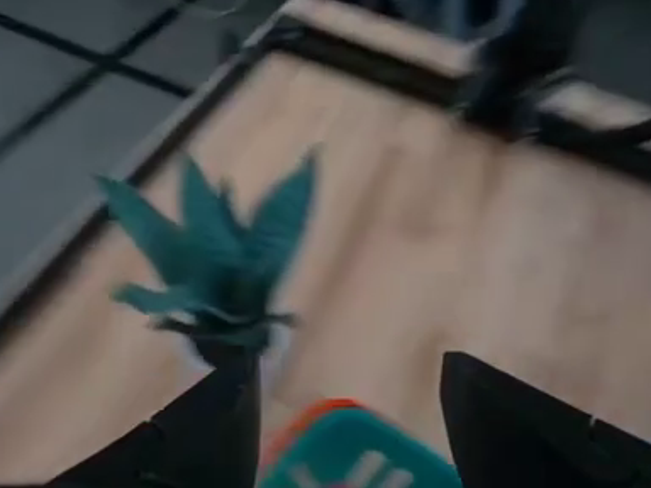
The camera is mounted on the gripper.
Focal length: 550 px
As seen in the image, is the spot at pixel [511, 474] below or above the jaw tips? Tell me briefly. The spot at pixel [511, 474] appears below the jaw tips in the image.
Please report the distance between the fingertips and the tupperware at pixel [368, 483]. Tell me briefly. About 39.9cm straight-line.
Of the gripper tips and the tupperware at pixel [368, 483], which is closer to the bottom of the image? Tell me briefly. The tupperware at pixel [368, 483] is closer to the bottom edge than the gripper tips.
